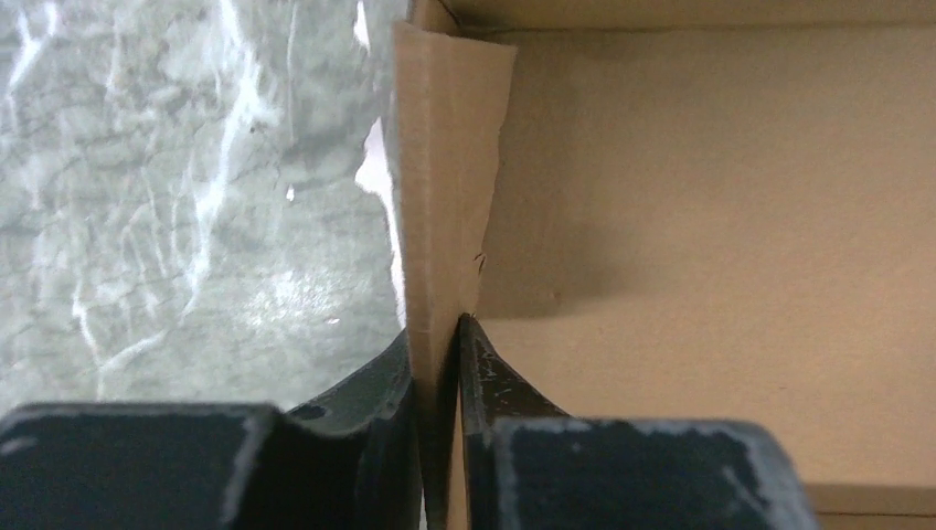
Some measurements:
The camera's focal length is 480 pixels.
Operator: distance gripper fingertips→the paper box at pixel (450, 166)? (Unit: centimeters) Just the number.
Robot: 6.4
